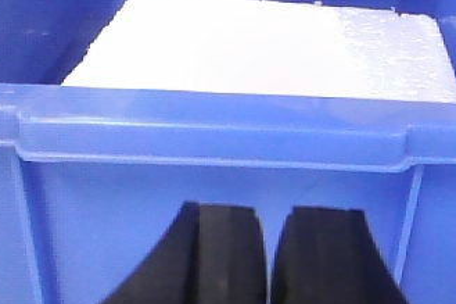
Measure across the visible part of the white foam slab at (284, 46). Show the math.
True size ~ 25.7 cm
Edge pixels: (95, 38), (447, 53)
Size in the image = sqrt((447 - 95)**2 + (53 - 38)**2) = 352 px
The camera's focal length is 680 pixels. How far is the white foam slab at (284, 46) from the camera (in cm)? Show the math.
Depth = focal length * true size / size in the image = 680 * 25.7 / 352 = 49.6 cm
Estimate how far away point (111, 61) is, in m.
0.471
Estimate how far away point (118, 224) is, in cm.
25.4
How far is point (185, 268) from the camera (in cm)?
9.3
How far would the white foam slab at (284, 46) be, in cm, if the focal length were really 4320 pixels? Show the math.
Depth = focal length * true size / size in the image = 4320 * 25.7 / 352 = 315.4 cm
